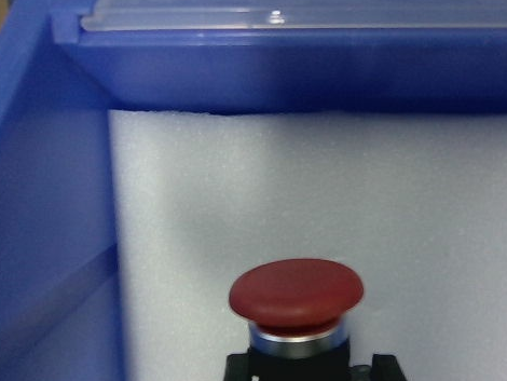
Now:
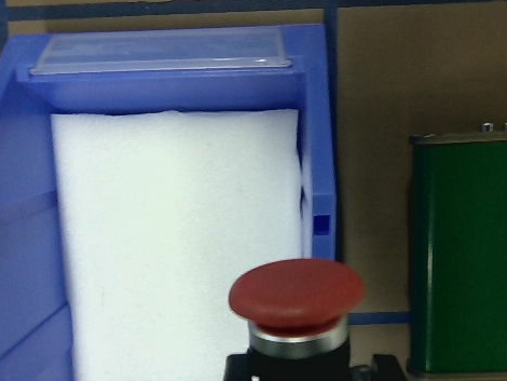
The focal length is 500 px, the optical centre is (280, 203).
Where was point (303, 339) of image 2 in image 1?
moved
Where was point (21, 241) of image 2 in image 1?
[56, 368]
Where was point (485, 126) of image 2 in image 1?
out of view
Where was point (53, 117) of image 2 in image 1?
[113, 116]
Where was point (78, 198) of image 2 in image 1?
[152, 262]
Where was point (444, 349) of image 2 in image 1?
out of view
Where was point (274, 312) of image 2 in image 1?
moved
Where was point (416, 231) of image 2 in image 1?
out of view
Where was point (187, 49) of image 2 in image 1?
out of view
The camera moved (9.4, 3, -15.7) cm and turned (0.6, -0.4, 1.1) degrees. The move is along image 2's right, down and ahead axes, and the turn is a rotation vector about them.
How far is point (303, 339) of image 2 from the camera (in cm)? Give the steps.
In image 1: it moved, so can't triangulate
Depth ~ 13.6 cm
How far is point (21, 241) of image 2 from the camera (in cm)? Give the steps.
In image 1: (56, 368)
Lens distortion: small
With the camera's turn undone = (56, 368) rotated by (-0.6, 0.4, -1.1) degrees = (63, 378)
Disparity in y = 378 - 241 = 137 px
Pixels from centre = 378 - 203 = 175 px
Depth = (focal length * move down - pixels from centre * move ahead) / disparity = (500 * 3 - 175 * (-15.7)) / 137 = (1500 - (-2747.5)) / 137 = 4247.5 / 137 = 31.0 cm
